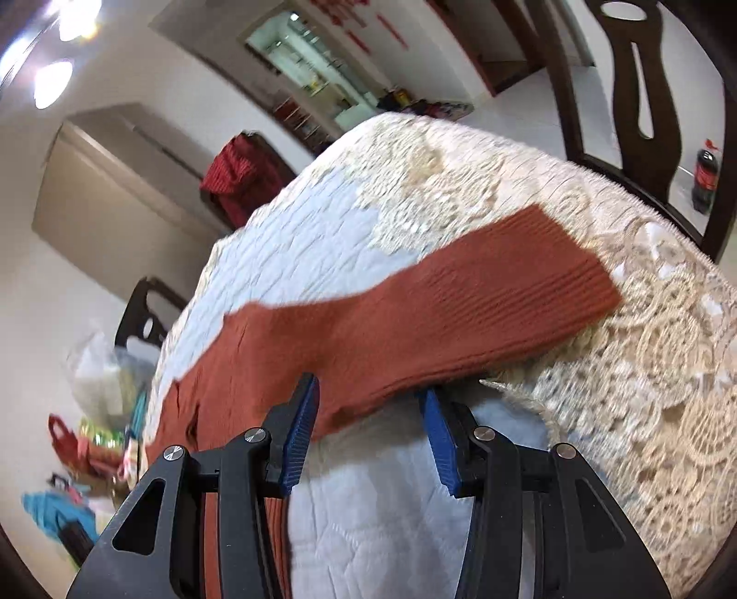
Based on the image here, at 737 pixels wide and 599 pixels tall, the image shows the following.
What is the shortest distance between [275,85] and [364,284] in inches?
124.38

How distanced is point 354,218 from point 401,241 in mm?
71

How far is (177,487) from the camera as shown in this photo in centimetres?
5.0

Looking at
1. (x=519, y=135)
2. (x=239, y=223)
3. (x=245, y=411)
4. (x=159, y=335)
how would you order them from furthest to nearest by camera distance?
1. (x=519, y=135)
2. (x=239, y=223)
3. (x=159, y=335)
4. (x=245, y=411)

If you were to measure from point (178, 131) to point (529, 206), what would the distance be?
6.741ft

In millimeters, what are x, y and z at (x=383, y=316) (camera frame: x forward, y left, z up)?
(141, -9, -3)

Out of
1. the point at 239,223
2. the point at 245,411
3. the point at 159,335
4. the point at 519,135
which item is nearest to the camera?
the point at 245,411

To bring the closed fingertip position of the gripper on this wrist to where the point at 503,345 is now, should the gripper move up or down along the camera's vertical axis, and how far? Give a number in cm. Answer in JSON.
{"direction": "up", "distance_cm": 2.4}

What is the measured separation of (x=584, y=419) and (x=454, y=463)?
0.05 m

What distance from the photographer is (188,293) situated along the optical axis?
1.11m

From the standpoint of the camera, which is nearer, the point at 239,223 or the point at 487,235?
the point at 487,235

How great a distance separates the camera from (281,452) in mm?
72

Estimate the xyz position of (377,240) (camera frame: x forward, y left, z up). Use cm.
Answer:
(19.1, -0.8, 4.9)

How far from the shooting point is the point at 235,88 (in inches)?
49.02

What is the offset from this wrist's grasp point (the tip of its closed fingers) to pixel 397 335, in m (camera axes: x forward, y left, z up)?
(0.000, -0.014, 0.025)

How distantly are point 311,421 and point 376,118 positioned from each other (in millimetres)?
464

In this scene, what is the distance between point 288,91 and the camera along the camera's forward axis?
7.352 feet

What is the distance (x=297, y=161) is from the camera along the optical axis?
5.631ft

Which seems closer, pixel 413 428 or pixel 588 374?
pixel 588 374

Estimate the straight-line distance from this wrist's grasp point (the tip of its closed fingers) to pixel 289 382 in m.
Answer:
0.05

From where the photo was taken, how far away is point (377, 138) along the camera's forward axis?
302mm

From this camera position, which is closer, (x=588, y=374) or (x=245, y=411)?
(x=588, y=374)

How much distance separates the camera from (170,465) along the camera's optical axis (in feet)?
0.18

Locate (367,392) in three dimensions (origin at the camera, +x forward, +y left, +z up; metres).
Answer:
(0.121, -0.001, -0.036)

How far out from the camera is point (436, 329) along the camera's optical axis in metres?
0.12

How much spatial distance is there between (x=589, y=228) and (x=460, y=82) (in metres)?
2.20

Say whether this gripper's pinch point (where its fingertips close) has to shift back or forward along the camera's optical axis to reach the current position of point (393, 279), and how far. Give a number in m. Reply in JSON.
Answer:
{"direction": "forward", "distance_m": 0.023}
